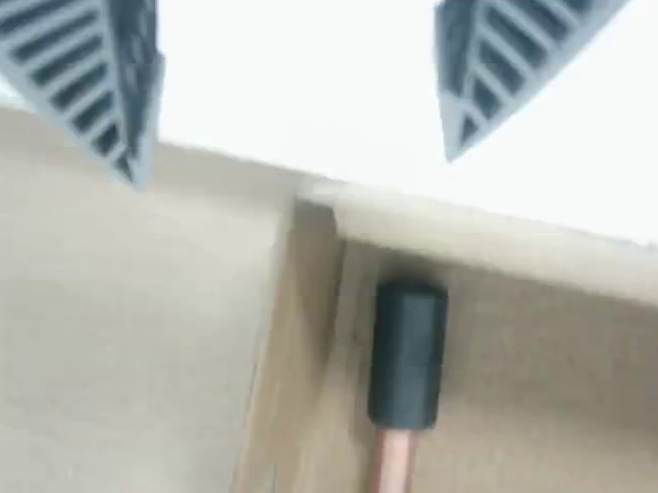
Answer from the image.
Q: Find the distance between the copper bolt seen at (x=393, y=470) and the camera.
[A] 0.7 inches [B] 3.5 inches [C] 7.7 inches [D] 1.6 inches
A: C
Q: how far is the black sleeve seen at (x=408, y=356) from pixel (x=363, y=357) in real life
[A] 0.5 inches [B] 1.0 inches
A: B
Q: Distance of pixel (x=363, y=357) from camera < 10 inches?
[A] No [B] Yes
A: B
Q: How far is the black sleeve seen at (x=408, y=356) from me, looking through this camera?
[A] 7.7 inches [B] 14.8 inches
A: A
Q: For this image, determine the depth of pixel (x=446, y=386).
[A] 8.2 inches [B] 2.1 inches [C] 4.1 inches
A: A
